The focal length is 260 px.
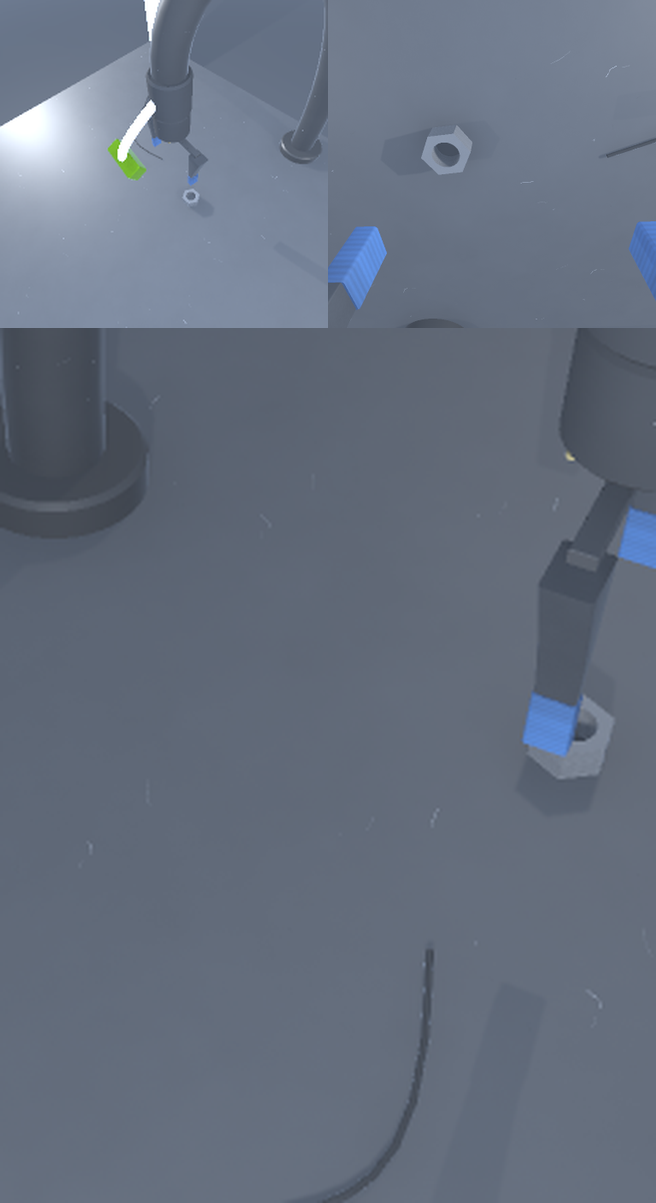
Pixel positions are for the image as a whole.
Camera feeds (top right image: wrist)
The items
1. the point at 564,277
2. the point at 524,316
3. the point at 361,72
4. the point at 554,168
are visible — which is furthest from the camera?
the point at 524,316

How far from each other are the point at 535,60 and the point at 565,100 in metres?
0.036

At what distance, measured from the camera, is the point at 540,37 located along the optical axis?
0.165 metres

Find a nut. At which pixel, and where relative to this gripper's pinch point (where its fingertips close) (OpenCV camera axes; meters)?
[443,160], offset (-0.044, -0.034, 0.096)

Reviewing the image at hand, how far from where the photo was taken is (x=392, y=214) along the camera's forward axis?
0.243 m

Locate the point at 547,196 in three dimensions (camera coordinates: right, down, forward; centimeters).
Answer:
(5.0, 2.9, 23.0)

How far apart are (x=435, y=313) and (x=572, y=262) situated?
7.16 inches

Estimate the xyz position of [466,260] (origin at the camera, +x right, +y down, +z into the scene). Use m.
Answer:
(-0.027, 0.103, 0.274)

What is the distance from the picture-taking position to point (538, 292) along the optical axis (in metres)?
0.301

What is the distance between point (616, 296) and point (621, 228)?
0.115m

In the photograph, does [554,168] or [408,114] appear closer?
[408,114]

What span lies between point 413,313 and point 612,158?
0.968 ft

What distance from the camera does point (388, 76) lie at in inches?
7.08

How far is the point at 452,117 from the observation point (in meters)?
0.194

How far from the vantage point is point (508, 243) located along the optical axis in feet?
0.853

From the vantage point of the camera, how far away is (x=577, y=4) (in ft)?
0.510

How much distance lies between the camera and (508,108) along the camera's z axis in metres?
0.190

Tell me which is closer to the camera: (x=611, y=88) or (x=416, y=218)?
(x=611, y=88)
